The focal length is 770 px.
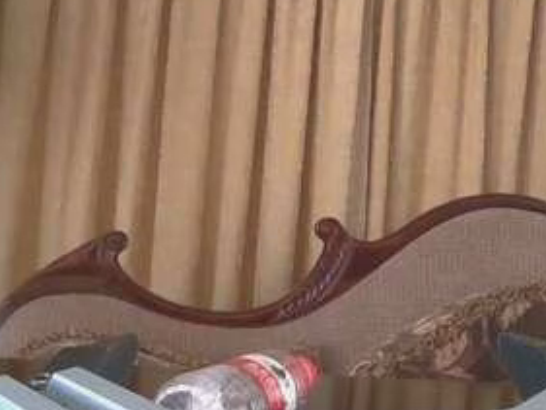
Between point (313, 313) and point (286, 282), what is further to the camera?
point (286, 282)

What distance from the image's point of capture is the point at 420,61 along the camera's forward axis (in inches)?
105.20

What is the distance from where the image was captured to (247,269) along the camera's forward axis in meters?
2.553

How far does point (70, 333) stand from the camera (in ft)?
5.506

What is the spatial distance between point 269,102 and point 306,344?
92.1 cm

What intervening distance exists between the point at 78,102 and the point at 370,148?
38.62 inches

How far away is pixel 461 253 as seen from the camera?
2047mm

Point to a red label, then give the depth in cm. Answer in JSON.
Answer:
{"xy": [259, 379], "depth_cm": 54.9}

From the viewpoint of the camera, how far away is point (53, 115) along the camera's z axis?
2.447m

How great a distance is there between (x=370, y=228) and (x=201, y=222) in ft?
1.866

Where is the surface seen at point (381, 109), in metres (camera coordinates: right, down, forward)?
(0.375, -0.330, 2.622)

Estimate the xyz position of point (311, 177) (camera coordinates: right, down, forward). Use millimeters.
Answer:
(130, -93, 2550)

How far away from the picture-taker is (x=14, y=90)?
2.420 metres

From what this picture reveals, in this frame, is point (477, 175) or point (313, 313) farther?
point (477, 175)

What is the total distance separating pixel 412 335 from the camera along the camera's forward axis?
72.01 inches

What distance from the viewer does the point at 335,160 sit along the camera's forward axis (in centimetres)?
253.0

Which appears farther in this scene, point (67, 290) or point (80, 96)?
point (80, 96)

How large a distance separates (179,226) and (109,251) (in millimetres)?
560
